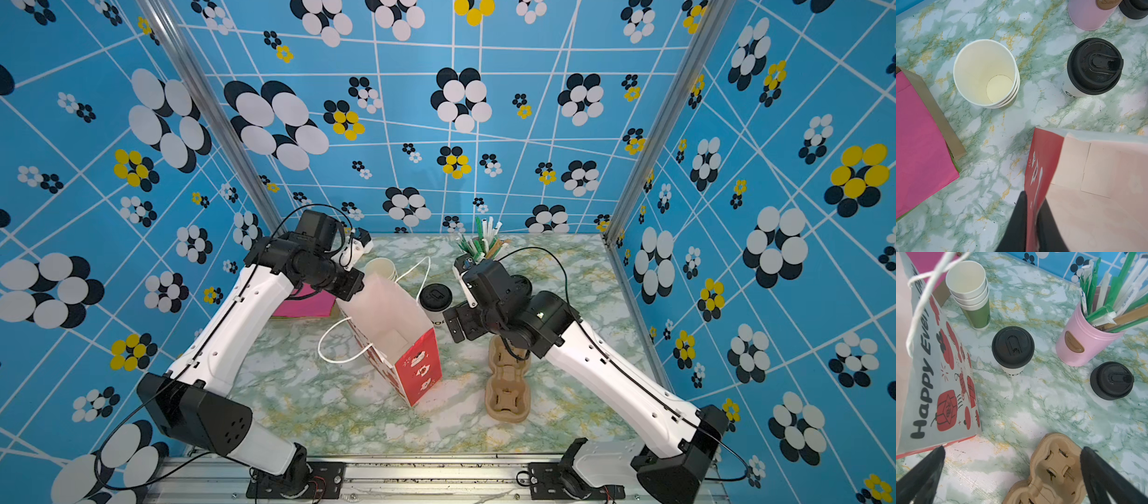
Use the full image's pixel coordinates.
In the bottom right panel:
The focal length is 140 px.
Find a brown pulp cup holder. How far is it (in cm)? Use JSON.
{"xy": [1049, 470], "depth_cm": 28.8}
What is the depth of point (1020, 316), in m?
0.449
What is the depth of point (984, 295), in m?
0.325
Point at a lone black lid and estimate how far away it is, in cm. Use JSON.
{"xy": [1112, 381], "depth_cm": 34.8}
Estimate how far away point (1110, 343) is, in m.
0.278
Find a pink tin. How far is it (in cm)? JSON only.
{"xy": [1080, 344], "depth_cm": 29.8}
